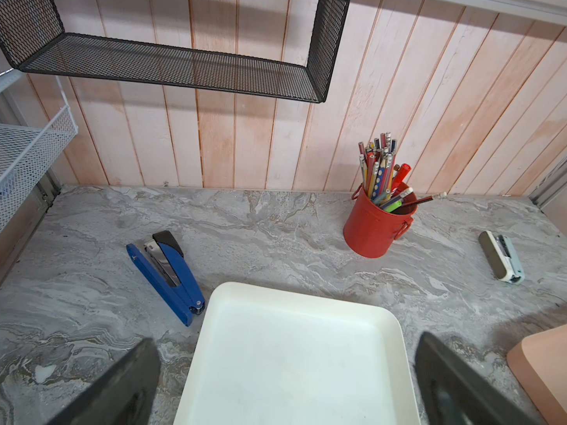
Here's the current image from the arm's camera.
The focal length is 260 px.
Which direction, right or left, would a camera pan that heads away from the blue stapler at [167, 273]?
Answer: right
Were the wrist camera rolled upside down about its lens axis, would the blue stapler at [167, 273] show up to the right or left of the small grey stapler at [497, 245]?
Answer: right
